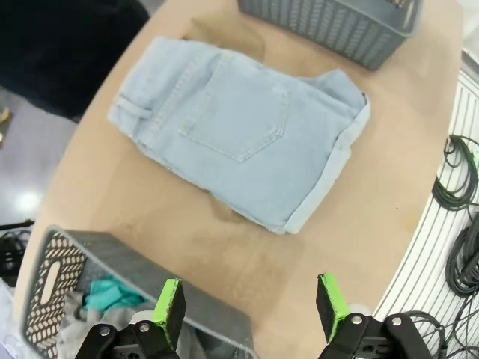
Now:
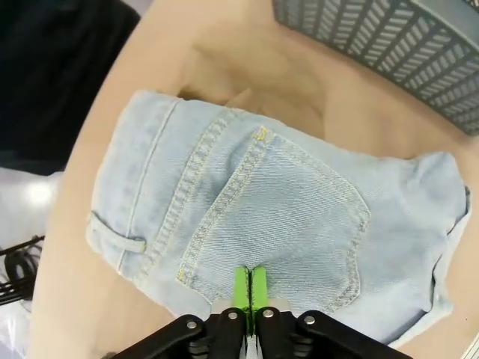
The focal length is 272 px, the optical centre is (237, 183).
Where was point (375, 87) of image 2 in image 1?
[296, 42]
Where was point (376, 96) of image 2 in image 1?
[297, 46]
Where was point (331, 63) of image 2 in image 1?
[268, 30]
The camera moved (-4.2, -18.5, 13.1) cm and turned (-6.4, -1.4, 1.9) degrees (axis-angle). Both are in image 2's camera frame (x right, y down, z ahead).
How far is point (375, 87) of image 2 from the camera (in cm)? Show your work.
Match in image 1: (296, 42)
Lens distortion: too large to triangulate
Depth by eye ≈ 24.5 cm
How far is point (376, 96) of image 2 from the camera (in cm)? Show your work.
Match in image 1: (297, 46)
Lens distortion: too large to triangulate
Depth by eye ≈ 24.5 cm
